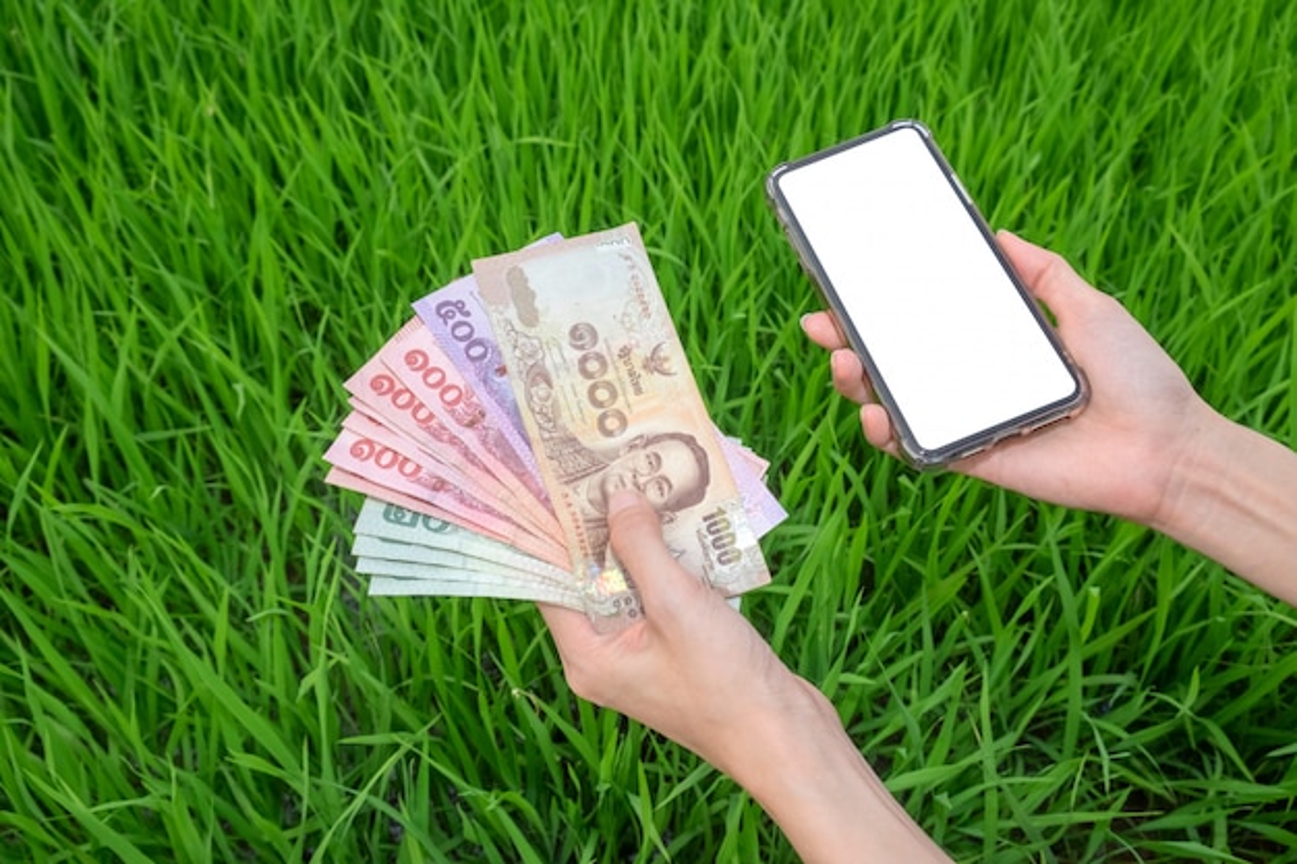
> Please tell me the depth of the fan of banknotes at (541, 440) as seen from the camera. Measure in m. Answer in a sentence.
From the viewpoint of this photo, the fan of banknotes at (541, 440) is 0.651 meters away.
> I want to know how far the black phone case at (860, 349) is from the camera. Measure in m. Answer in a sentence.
From the viewpoint of this photo, the black phone case at (860, 349) is 0.642 meters away.
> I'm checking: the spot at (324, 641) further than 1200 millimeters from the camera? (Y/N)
N
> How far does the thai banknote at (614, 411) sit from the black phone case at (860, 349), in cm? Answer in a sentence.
The estimated distance from the thai banknote at (614, 411) to the black phone case at (860, 349) is 10.1 centimeters.
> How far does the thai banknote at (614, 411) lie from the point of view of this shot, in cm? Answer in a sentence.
The camera is separated from the thai banknote at (614, 411) by 66.5 centimeters.
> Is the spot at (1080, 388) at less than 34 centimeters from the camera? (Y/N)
N
